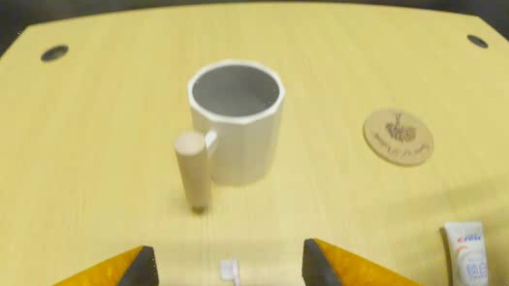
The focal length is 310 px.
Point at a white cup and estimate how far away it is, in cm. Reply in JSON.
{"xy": [237, 91], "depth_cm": 30.3}
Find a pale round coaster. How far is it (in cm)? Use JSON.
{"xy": [396, 132], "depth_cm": 32.9}
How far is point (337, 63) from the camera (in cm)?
45.4
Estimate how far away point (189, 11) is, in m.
0.636
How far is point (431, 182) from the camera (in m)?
0.272
